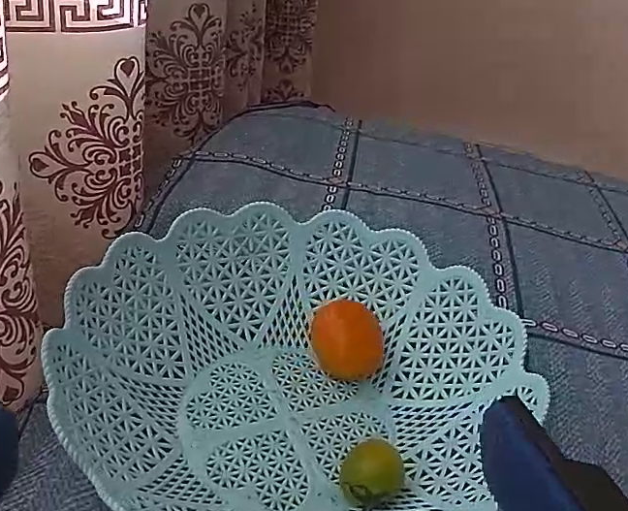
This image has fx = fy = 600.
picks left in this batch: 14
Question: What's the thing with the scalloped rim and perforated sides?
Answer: It's a plastic lattice basket.

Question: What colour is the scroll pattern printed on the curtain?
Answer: dark reddish brown

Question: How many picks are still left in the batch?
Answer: 14 picks

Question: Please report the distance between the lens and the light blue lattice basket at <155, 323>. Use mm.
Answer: 292

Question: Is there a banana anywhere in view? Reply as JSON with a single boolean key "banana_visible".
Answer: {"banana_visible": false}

